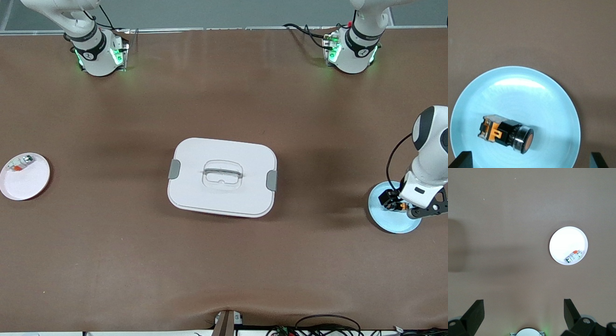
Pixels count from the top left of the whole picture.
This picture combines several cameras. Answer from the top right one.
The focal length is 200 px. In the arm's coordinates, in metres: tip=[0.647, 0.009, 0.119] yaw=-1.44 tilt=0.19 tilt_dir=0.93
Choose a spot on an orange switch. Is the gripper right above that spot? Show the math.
Orange switch: pixel (505, 134)
Going straight down, the gripper lands at: (547, 135)
Gap right in the image ~ -0.050 m
Gap up in the image ~ 0.007 m
Image right, in the arm's axes = (cos(yaw), sin(yaw)) = (cos(-1.44), sin(-1.44)) = (0.130, -0.991)
Image up, in the arm's axes = (-sin(yaw), cos(yaw)) = (0.991, 0.130)
Move = gap right * image right + gap up * image up = -0.050 * (0.130, -0.991) + 0.007 * (0.991, 0.130) = (0.000, 0.050) m
Goal = tip + move = (0.647, 0.009) + (0.000, 0.050) = (0.647, 0.059) m
Distance to move = sqrt(0.000**2 + 0.050**2) = 0.050 m
Lined up (within 0.02 m)? 0.050 >= 0.02, so no
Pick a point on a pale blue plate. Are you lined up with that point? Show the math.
Pale blue plate: pixel (550, 96)
Going straight down, the gripper lands at: (547, 135)
Gap right in the image ~ 0.005 m
Gap up in the image ~ 0.054 m
Image right, in the arm's axes = (cos(yaw), sin(yaw)) = (cos(-1.44), sin(-1.44)) = (0.130, -0.991)
Image up, in the arm's axes = (-sin(yaw), cos(yaw)) = (0.991, 0.130)
Move = gap right * image right + gap up * image up = 0.005 * (0.130, -0.991) + 0.054 * (0.991, 0.130) = (0.054, 0.002) m
Goal = tip + move = (0.647, 0.009) + (0.054, 0.002) = (0.701, 0.011) m
Distance to move = sqrt(0.054**2 + 0.002**2) = 0.054 m
Lined up (within 0.02 m)? 0.054 >= 0.02, so no
